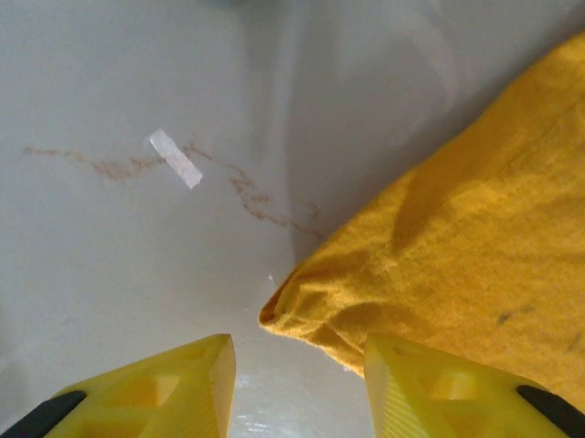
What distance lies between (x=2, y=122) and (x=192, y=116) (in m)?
0.045

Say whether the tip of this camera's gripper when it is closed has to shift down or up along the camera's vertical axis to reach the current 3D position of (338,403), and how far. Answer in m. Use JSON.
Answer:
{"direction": "down", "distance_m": 0.025}

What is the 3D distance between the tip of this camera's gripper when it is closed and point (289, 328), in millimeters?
6

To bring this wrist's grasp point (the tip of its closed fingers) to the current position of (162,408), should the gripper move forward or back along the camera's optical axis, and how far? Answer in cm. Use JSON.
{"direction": "back", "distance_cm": 3.5}

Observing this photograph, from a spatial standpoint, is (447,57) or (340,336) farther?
(340,336)

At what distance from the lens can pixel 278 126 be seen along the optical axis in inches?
3.12

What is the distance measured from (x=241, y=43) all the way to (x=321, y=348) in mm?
81

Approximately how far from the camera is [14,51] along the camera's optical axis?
0.075 m

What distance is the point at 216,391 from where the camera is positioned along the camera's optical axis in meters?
0.076

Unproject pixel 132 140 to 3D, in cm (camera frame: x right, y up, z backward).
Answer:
(-3.7, 1.8, -8.2)

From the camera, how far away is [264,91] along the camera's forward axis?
0.250 ft

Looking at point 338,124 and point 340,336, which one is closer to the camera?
point 338,124

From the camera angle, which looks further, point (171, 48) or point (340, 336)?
point (340, 336)

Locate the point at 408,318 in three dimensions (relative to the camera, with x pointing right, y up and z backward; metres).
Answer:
(0.031, -0.027, -0.098)

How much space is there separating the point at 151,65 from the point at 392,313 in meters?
0.084

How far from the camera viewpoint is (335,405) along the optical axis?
115 millimetres

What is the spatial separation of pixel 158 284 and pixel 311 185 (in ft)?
0.167

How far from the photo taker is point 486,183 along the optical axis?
80 millimetres

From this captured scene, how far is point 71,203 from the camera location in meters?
0.090

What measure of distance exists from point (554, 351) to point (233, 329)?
0.300ft

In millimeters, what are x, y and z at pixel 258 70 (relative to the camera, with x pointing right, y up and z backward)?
(-7, 31, -75)

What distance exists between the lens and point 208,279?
9.7 centimetres

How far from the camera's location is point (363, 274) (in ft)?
0.299

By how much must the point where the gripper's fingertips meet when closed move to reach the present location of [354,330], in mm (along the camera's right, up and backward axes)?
(15, 4, -6)

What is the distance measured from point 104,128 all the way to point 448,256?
8.7 centimetres
